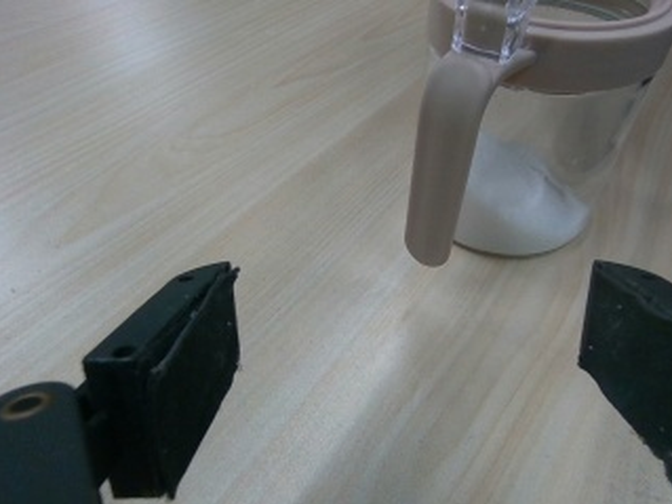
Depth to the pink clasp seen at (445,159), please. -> It's roughly 13.1 cm from the lens.
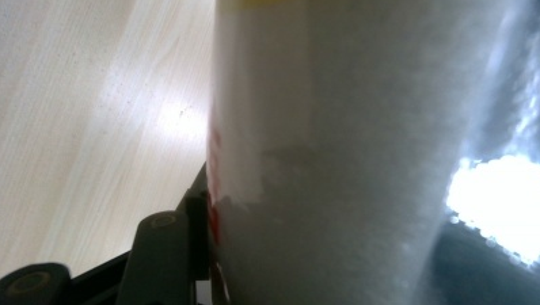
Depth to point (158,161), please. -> It's roughly 32.9 cm from the lens.
